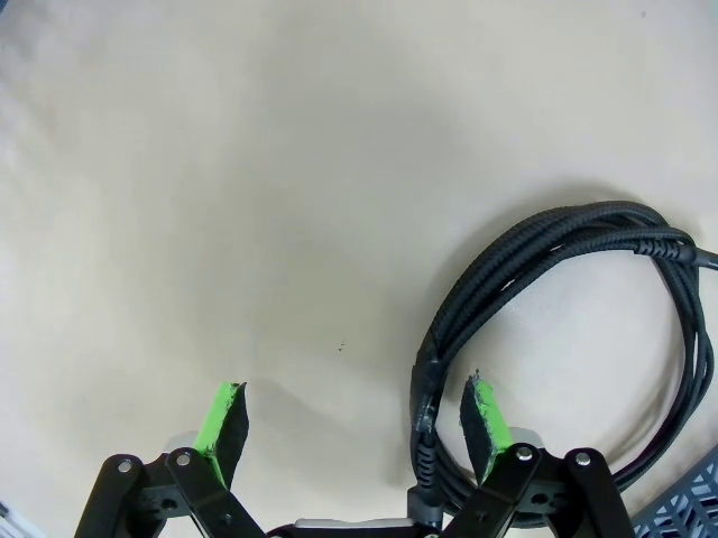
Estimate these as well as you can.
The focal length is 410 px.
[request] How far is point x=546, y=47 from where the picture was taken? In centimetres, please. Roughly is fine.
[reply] 11 centimetres
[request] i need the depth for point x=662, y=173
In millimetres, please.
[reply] 124 millimetres
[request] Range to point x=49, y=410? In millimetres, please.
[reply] 175 millimetres
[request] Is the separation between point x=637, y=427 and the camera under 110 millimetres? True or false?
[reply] false
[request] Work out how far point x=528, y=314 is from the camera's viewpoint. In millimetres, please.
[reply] 146 millimetres
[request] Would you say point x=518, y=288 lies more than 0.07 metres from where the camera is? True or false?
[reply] true
